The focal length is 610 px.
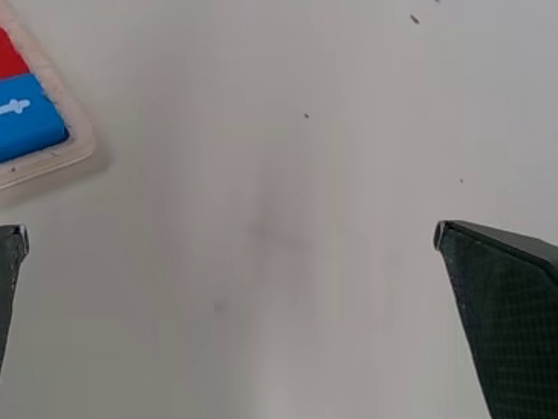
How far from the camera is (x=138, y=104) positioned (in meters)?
0.231

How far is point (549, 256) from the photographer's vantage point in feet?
0.267

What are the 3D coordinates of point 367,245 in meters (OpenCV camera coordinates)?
(0.031, 0.013, 0.220)

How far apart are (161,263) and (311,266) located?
0.051 meters

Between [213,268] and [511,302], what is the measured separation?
12.6 centimetres

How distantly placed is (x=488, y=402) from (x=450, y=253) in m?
0.025

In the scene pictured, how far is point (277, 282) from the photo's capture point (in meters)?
0.202

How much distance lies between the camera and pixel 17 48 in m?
0.214

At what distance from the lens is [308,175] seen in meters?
0.232

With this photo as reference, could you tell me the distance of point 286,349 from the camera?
0.621 feet

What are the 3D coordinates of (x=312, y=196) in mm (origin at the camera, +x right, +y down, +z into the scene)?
(12, -5, 227)

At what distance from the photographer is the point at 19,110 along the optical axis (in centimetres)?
19.1

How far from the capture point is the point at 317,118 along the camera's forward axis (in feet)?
0.824

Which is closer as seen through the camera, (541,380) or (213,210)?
(541,380)

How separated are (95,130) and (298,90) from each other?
89 mm

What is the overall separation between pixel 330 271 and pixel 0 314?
13.6cm

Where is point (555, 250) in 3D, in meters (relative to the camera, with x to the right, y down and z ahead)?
(0.037, 0.005, 0.085)

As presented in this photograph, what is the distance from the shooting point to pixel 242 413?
0.173 meters

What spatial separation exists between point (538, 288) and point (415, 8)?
0.273 m
